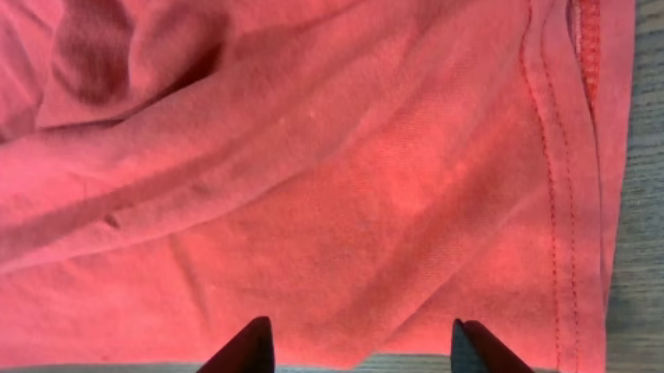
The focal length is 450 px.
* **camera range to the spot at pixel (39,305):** 23.8 centimetres
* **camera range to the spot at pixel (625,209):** 12.9 centimetres
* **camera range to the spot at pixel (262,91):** 14.5 centimetres
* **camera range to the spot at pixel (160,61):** 15.0 centimetres
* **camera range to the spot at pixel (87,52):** 15.7 centimetres
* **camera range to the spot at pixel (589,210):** 13.1 centimetres
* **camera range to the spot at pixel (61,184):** 19.1 centimetres
